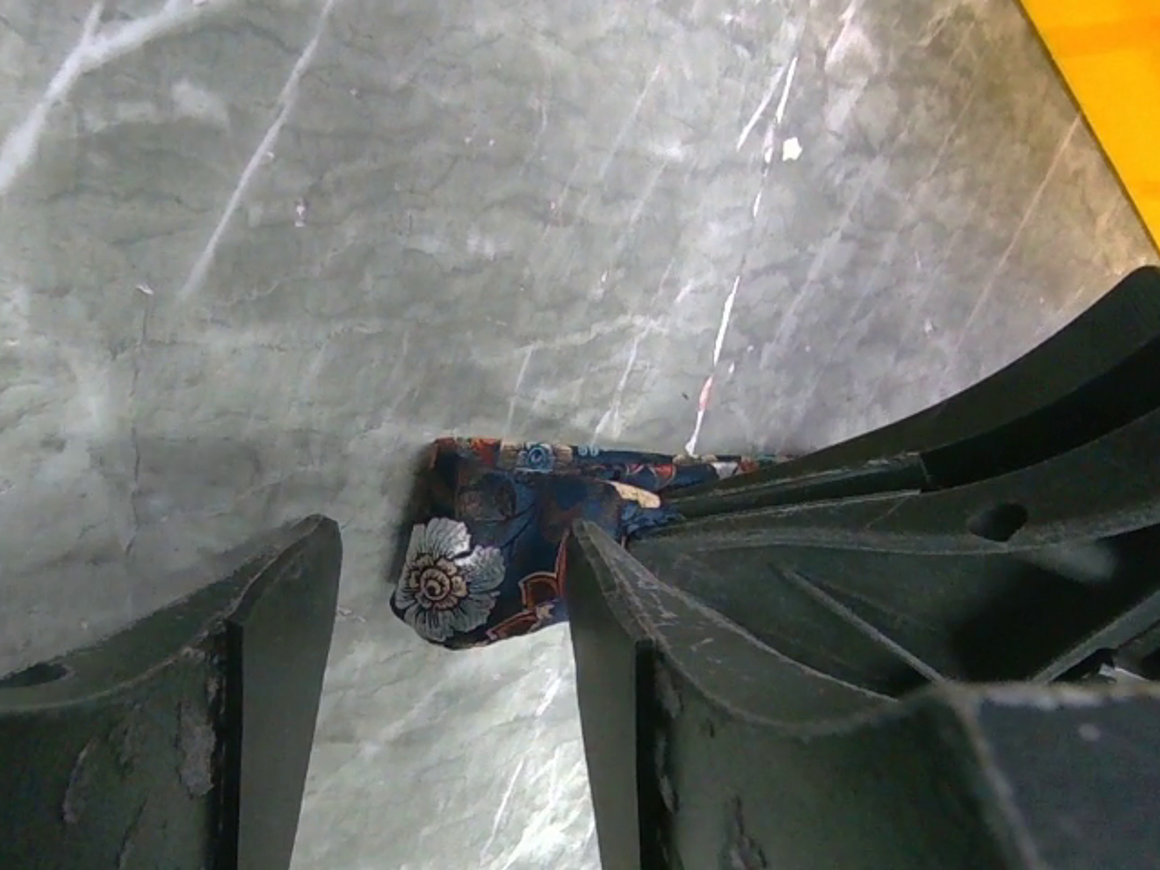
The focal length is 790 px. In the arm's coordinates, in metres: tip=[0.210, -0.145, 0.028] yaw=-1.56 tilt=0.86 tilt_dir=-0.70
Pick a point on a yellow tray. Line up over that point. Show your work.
Yellow tray: pixel (1153, 55)
Spot straight below the gripper: (427, 519)
Error right in the image ≈ 0.258 m
Error up in the image ≈ 0.110 m
Image right, in the arm's axes = (cos(yaw), sin(yaw)) = (cos(-1.56), sin(-1.56)) = (0.011, -1.000)
Image up, in the arm's axes = (-sin(yaw), cos(yaw)) = (1.000, 0.011)
Move = error right × image right + error up × image up = 0.258 × (0.011, -1.000) + 0.110 × (1.000, 0.011) = (0.113, -0.257) m
Target = tip + move = (0.210, -0.145) + (0.113, -0.257) = (0.323, -0.402) m
Length of the move = √(0.113² + (-0.257)²) = 0.281 m
Already lined up (within 0.02 m)? 0.281 ≥ 0.02, so no
